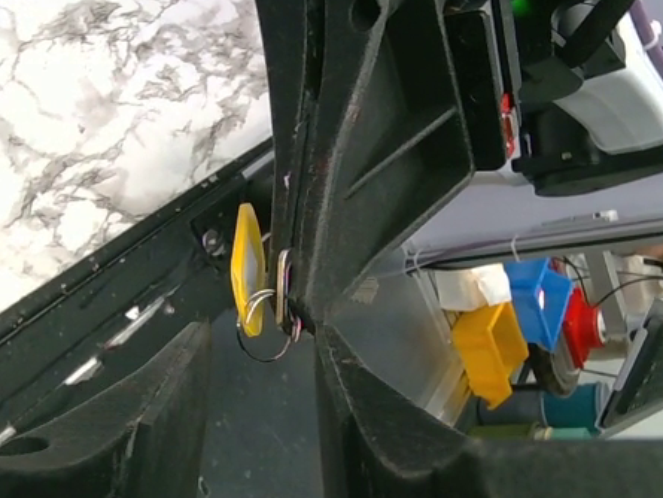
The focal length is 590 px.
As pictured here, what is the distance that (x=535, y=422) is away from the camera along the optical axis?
2628 millimetres

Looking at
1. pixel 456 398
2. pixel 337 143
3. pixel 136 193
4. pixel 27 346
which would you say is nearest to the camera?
pixel 337 143

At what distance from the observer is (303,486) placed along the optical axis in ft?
2.456

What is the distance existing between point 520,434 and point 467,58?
110.61 inches

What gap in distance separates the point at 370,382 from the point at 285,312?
5.1 centimetres

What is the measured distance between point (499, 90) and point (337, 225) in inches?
2.75

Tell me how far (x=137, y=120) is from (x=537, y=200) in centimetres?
56.8

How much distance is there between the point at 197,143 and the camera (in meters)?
0.682

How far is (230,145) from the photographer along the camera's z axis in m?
0.723

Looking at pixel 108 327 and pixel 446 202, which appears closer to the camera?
pixel 446 202

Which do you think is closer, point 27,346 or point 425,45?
point 425,45

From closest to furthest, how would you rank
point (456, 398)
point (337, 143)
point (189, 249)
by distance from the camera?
point (337, 143), point (189, 249), point (456, 398)

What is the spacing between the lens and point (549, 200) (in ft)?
2.819

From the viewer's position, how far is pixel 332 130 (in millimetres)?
150

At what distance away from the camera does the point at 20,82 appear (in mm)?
522

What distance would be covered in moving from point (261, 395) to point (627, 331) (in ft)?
1.844

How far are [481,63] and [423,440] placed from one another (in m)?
0.129

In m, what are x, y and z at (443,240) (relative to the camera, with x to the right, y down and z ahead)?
(0.183, -0.013, 0.982)

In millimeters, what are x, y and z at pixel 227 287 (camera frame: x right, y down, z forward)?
(-125, 45, 689)

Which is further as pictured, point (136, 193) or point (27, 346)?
point (136, 193)

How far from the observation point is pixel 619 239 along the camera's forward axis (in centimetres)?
80.7

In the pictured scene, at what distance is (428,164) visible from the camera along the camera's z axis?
188 millimetres

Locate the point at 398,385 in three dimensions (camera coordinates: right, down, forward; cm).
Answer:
(10.6, 21.9, 94.4)
